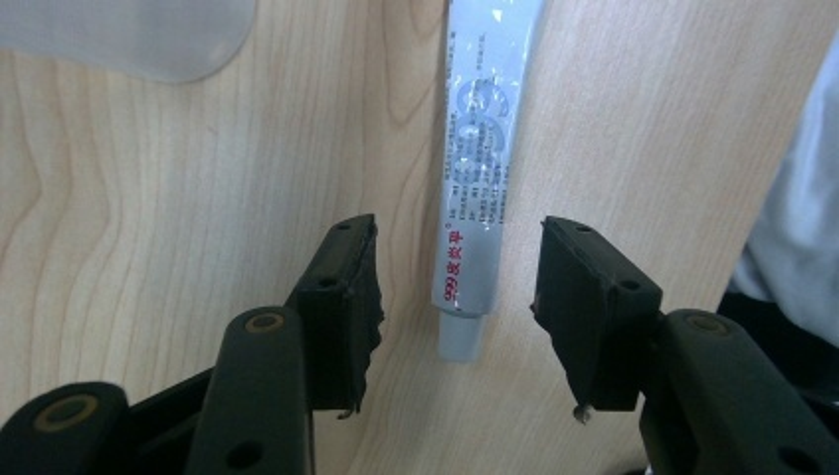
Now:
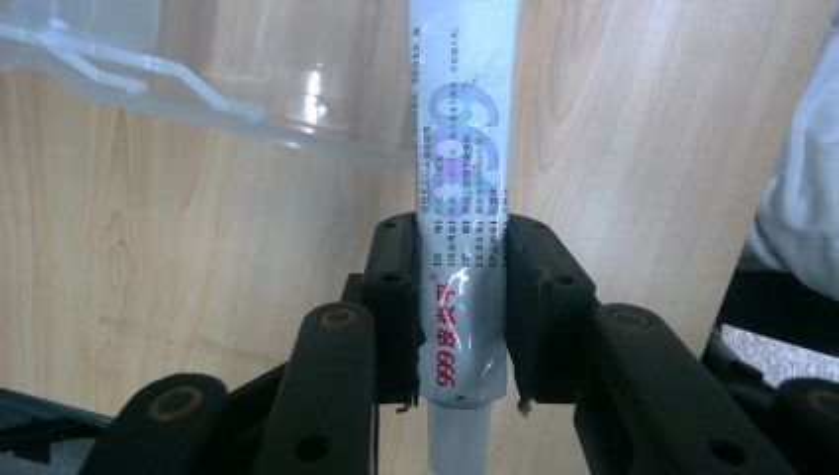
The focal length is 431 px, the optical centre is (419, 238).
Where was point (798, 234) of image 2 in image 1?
[802, 252]
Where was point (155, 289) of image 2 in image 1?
out of view
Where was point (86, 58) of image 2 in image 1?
out of view
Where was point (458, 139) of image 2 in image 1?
moved
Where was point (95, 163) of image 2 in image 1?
out of view
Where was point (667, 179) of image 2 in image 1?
[618, 156]
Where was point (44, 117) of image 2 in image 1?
out of view
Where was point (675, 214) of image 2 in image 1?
[628, 218]
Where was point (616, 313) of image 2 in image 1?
on the gripper
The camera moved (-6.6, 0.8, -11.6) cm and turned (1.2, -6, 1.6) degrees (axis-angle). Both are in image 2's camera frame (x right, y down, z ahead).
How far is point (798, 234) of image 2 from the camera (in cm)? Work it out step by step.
In image 1: (802, 252)
Lens distortion: small
Corrected for the turn = (802, 252) rotated by (-1.2, 6, -1.6) degrees = (892, 251)
Disparity in x = 892 − 798 = 94 px
Pixels from centre = 892 − 419 = 473 px
Depth = (focal length × move right − pixels from centre × move ahead) ÷ disparity = (431 × (-6.6) − 473 × (-11.6)) ÷ 94 = (-2844.6 − (-5486.8)) ÷ 94 = 2642.2 ÷ 94 = 28.1 cm
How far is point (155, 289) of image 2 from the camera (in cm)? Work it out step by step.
In image 1: out of view, so can't triangulate
Depth ≈ 31.1 cm
